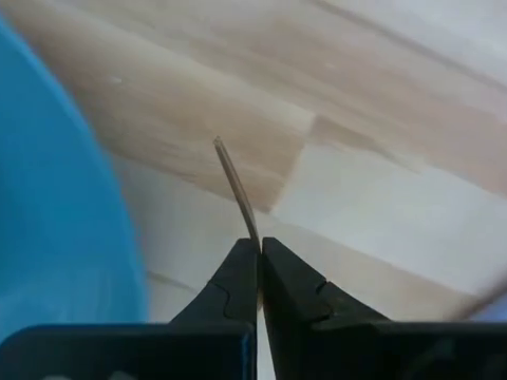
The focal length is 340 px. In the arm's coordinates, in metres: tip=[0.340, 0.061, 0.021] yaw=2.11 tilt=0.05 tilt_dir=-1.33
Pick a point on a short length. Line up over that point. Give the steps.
Short length: pixel (231, 173)
Spot straight below the gripper: (253, 209)
Error right in the image: about -0.010 m
Error up in the image: about 0.015 m
Image right, in the arm's axes = (cos(yaw), sin(yaw)) = (cos(2.11), sin(2.11)) = (-0.513, 0.858)
Image up, in the arm's axes = (-sin(yaw), cos(yaw)) = (-0.858, -0.513)
Move = error right * image right + error up * image up = -0.010 * (-0.513, 0.858) + 0.015 * (-0.858, -0.513) = (-0.008, -0.016) m
Target = tip + move = (0.340, 0.061) + (-0.008, -0.016) = (0.332, 0.045) m
Distance to move = sqrt((-0.008)^2 + (-0.016)^2) = 0.018 m
Already lined up (within 0.02 m)? 0.018 < 0.02, so yes
